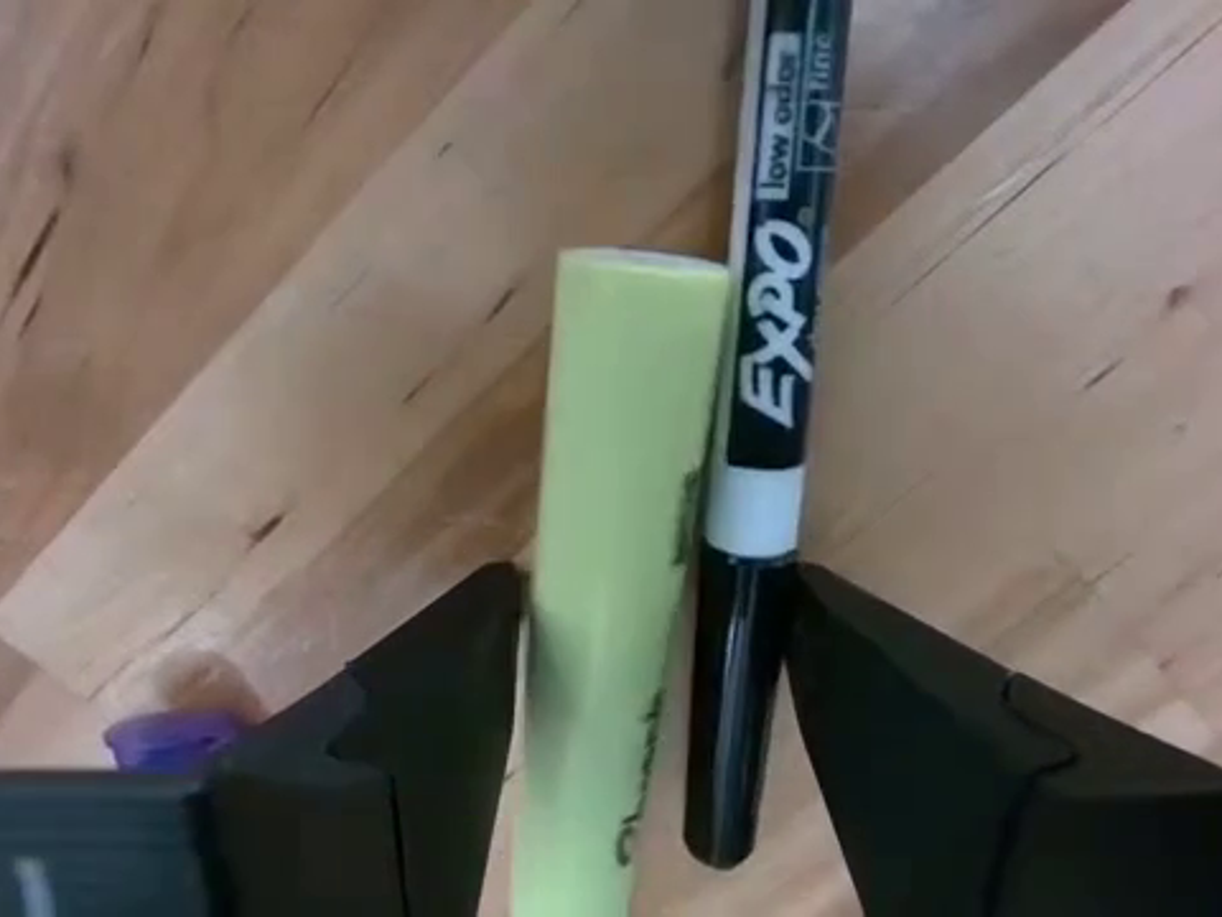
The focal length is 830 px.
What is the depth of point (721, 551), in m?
0.096
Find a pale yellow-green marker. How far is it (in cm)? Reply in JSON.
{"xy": [640, 319], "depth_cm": 8.3}
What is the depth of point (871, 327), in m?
0.095
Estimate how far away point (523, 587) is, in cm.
10.6
